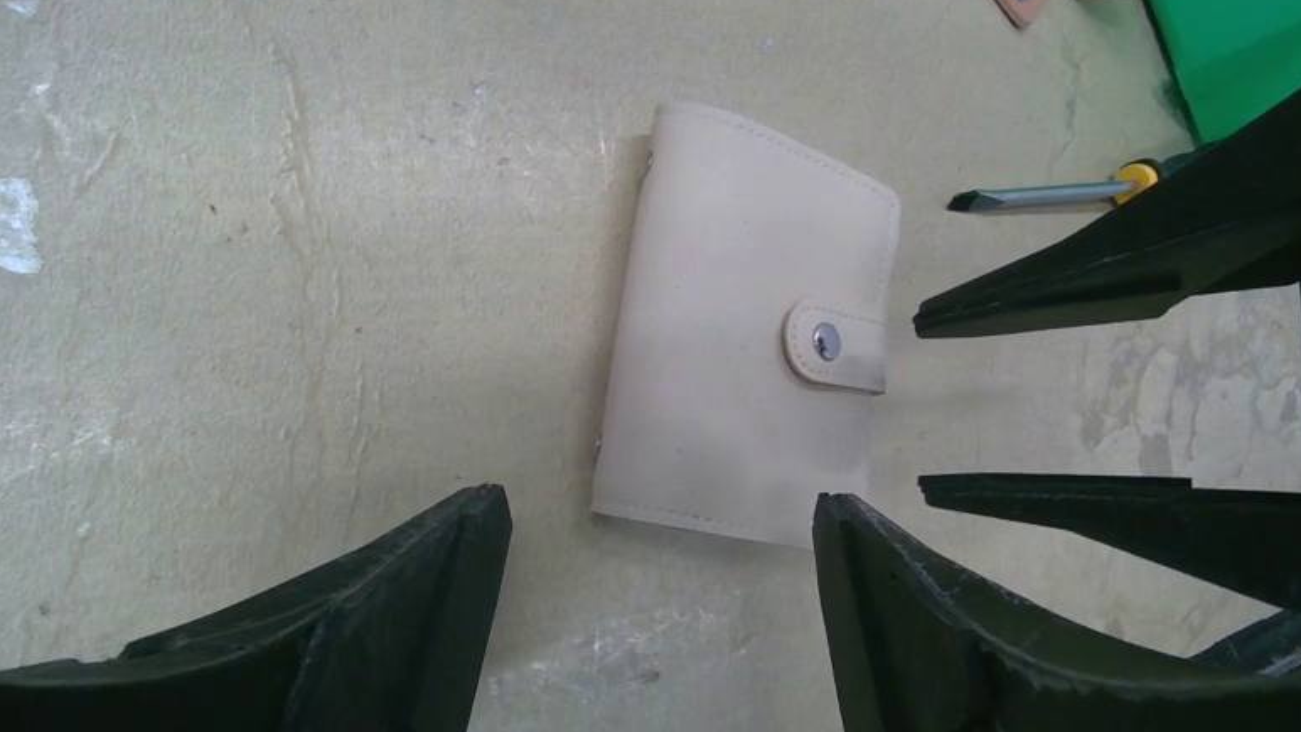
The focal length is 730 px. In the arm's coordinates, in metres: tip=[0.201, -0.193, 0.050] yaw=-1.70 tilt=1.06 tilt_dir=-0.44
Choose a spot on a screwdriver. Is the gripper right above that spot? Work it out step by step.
Screwdriver: at (1070, 193)
Where the gripper would land: (619, 506)
Gap right in the image ≈ 0.186 m
Gap up in the image ≈ 0.117 m
Image right, in the arm's axes = (cos(yaw), sin(yaw)) = (cos(-1.70), sin(-1.70)) = (-0.129, -0.992)
Image up, in the arm's axes = (-sin(yaw), cos(yaw)) = (0.992, -0.129)
Move = gap right × image right + gap up × image up = 0.186 × (-0.129, -0.992) + 0.117 × (0.992, -0.129) = (0.092, -0.200) m
Target = tip + move = (0.201, -0.193) + (0.092, -0.200) = (0.293, -0.393) m
Length of the move = √(0.092² + (-0.200)²) = 0.220 m
Lined up (within 0.02 m)? 0.220 ≥ 0.02, so no
